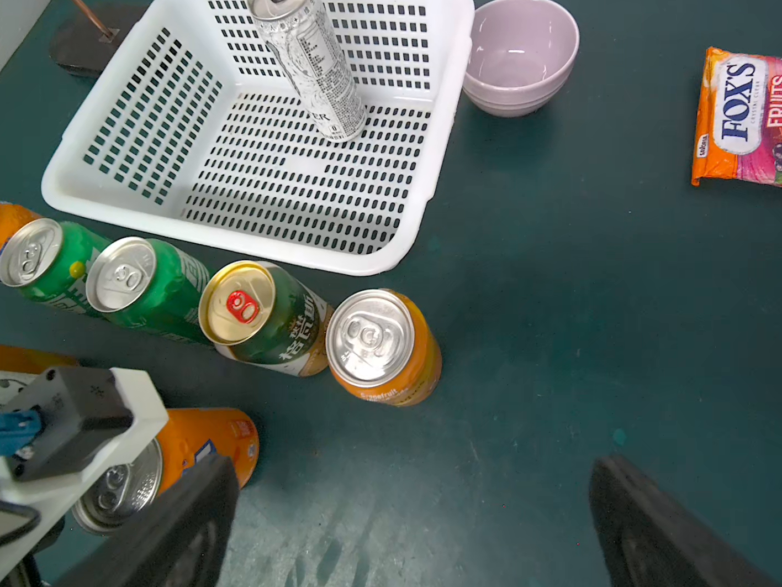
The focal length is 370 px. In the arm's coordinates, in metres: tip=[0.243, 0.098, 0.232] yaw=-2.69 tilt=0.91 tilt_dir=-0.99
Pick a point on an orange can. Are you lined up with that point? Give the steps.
Orange can: at (385, 358)
Going straight down, the gripper lands at: (451, 460)
Error right in the image ≈ -0.030 m
Error up in the image ≈ 0.051 m
Image right, in the arm's axes = (cos(yaw), sin(yaw)) = (cos(-2.69), sin(-2.69)) = (-0.900, -0.436)
Image up, in the arm's axes = (-sin(yaw), cos(yaw)) = (0.436, -0.900)
Move = error right * image right + error up * image up = -0.030 * (-0.900, -0.436) + 0.051 * (0.436, -0.900) = (0.049, -0.033) m
Goal = tip + move = (0.243, 0.098) + (0.049, -0.033) = (0.292, 0.065) m
Distance to move = sqrt(0.049^2 + (-0.033)^2) = 0.059 m
Lined up (within 0.02 m)? 0.059 >= 0.02, so no
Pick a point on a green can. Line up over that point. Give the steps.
Green can: at (49, 254)
Going straight down, the gripper lands at: (451, 460)
Error right in the image ≈ -0.300 m
Error up in the image ≈ 0.133 m
Image right, in the arm's axes = (cos(yaw), sin(yaw)) = (cos(-2.69), sin(-2.69)) = (-0.900, -0.436)
Image up, in the arm's axes = (-sin(yaw), cos(yaw)) = (0.436, -0.900)
Move = error right * image right + error up * image up = -0.300 * (-0.900, -0.436) + 0.133 * (0.436, -0.900) = (0.328, 0.011) m
Goal = tip + move = (0.243, 0.098) + (0.328, 0.011) = (0.571, 0.109) m
Distance to move = sqrt(0.328^2 + 0.011^2) = 0.328 m
Already lined up (within 0.02 m)? 0.328 >= 0.02, so no
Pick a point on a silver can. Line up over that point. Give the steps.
Silver can: at (285, 5)
Going straight down, the gripper lands at: (451, 460)
Error right in the image ≈ -0.108 m
Error up in the image ≈ 0.301 m
Image right, in the arm's axes = (cos(yaw), sin(yaw)) = (cos(-2.69), sin(-2.69)) = (-0.900, -0.436)
Image up, in the arm's axes = (-sin(yaw), cos(yaw)) = (0.436, -0.900)
Move = error right * image right + error up * image up = -0.108 * (-0.900, -0.436) + 0.301 * (0.436, -0.900) = (0.228, -0.224) m
Goal = tip + move = (0.243, 0.098) + (0.228, -0.224) = (0.471, -0.126) m
Distance to move = sqrt(0.228^2 + (-0.224)^2) = 0.320 m
Already lined up (within 0.02 m)? 0.320 >= 0.02, so no
